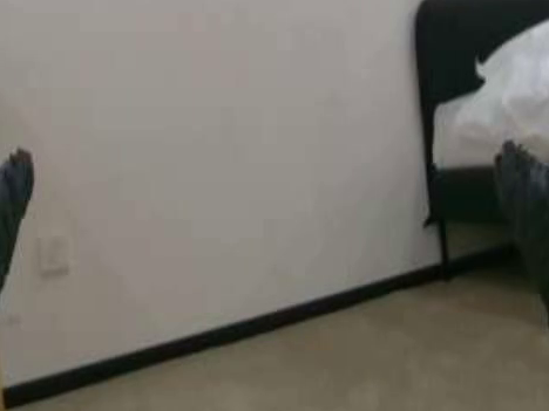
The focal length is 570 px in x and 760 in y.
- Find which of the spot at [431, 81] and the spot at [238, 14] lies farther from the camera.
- That would be the spot at [431, 81].
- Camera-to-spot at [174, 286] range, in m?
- Its depth is about 1.90 m.
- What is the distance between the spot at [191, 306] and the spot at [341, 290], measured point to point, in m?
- roughly 0.57 m
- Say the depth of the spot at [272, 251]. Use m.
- Looks like 2.04 m.
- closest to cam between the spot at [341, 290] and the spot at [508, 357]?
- Looks like the spot at [508, 357].
